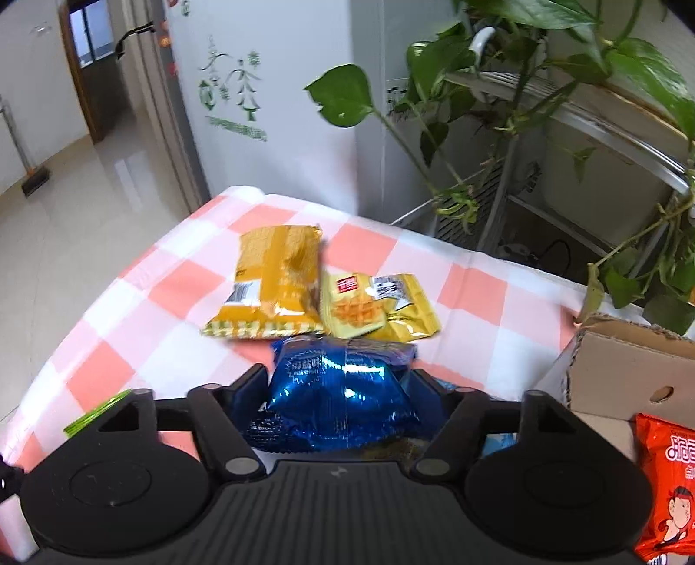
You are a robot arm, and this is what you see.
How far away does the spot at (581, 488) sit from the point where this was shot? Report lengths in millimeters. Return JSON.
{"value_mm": 40}

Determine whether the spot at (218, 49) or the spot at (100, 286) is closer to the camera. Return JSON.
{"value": "spot at (218, 49)"}

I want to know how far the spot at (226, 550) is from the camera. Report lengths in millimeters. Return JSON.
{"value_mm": 35}

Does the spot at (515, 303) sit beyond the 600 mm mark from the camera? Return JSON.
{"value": false}

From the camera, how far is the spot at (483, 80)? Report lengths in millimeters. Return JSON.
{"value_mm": 176}

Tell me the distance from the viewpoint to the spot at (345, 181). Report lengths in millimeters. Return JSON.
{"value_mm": 307}

